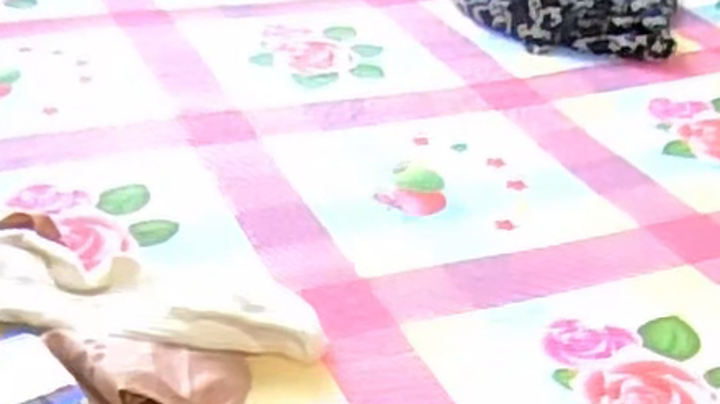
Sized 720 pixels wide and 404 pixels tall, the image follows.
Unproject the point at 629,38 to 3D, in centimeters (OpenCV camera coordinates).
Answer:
(23.5, -14.3, 92.9)

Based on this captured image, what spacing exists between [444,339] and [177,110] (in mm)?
333

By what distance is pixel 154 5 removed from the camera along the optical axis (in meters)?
1.03

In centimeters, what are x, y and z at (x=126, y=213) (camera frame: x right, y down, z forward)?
(-14.6, 0.8, 67.7)

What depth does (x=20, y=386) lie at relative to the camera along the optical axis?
492 mm

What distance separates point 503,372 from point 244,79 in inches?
16.22

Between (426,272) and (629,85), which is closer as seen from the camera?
(426,272)

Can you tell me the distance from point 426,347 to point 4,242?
0.24 m

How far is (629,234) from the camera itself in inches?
26.53

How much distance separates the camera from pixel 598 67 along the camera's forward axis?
90.3 cm

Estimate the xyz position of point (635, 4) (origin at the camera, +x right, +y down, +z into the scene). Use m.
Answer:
(0.251, -0.180, 0.967)

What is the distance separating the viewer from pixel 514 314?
59.2 cm

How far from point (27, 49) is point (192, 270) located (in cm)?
38.1

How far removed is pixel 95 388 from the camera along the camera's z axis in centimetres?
49.0

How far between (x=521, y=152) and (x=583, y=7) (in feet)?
0.77

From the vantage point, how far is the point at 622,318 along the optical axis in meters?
0.59

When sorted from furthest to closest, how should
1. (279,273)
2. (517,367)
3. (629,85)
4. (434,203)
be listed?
(629,85) → (434,203) → (279,273) → (517,367)

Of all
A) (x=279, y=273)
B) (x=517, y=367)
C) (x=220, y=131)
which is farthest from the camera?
(x=220, y=131)

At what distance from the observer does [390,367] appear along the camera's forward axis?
54.1 cm

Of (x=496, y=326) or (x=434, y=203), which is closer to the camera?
(x=496, y=326)

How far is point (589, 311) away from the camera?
594 millimetres

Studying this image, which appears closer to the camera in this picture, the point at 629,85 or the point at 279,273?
the point at 279,273

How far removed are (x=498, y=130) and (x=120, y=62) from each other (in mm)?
311
